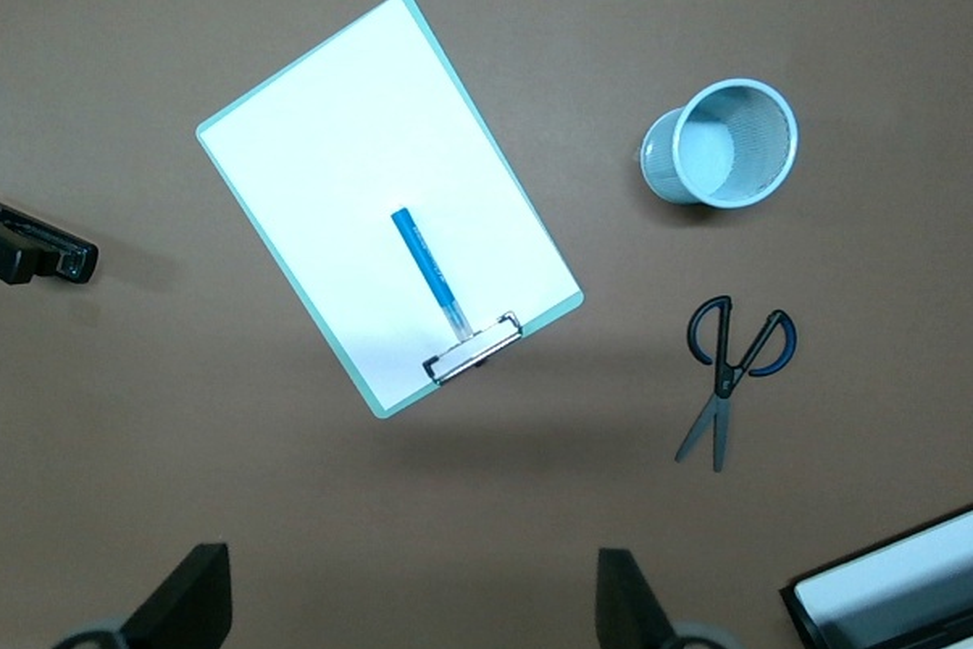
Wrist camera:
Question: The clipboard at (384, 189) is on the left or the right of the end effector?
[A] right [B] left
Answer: [B]

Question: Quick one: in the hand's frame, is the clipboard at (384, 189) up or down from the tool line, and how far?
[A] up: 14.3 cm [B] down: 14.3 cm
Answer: [A]

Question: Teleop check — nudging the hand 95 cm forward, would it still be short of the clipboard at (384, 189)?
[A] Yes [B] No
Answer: [B]

